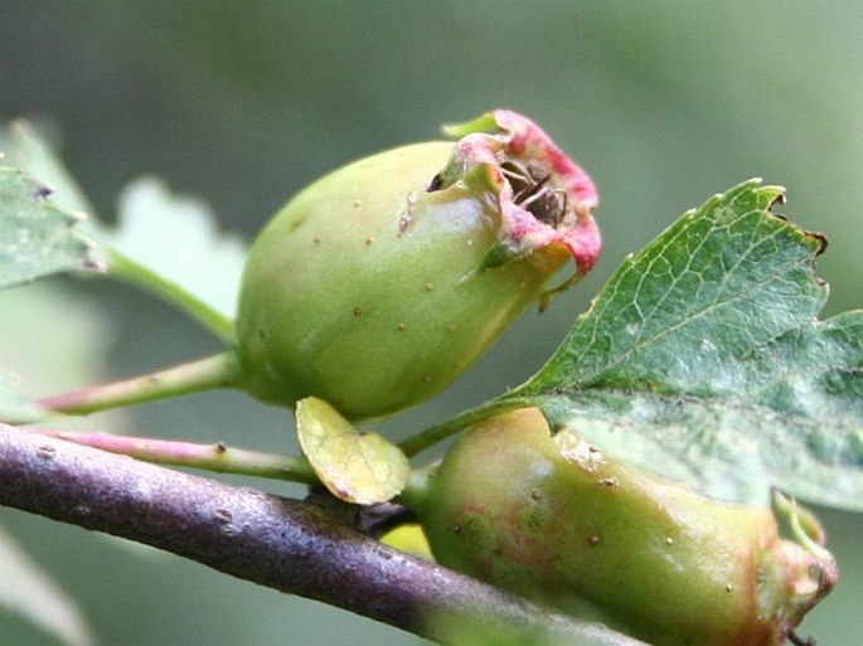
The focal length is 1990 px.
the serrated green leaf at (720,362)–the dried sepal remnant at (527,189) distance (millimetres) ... 9
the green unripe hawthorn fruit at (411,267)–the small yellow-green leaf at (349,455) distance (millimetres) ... 6
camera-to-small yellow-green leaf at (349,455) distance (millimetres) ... 61
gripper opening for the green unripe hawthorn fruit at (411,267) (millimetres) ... 7
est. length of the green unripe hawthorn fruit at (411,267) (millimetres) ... 12
